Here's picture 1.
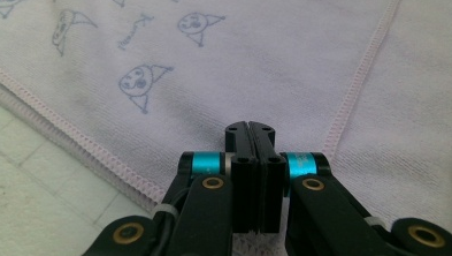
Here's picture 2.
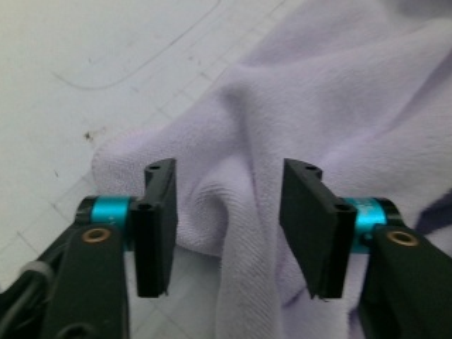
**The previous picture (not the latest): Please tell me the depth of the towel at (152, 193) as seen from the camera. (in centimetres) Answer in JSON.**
{"estimate_cm": 9.3}

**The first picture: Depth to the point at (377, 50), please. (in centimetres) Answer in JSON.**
{"estimate_cm": 15.6}

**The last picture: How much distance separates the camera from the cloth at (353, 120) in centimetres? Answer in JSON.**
{"estimate_cm": 17.0}

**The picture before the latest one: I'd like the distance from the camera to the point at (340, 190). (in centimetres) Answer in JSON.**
{"estimate_cm": 7.4}

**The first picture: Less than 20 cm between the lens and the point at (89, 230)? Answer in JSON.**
{"estimate": true}

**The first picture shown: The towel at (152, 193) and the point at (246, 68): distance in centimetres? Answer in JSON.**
{"estimate_cm": 8.9}

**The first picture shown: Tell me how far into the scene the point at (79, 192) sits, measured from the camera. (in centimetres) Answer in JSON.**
{"estimate_cm": 10.7}

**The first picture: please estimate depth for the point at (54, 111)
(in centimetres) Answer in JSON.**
{"estimate_cm": 12.6}

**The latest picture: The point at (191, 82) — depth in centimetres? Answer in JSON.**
{"estimate_cm": 19.3}

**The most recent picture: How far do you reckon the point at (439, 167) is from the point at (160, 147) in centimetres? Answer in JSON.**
{"estimate_cm": 12.2}

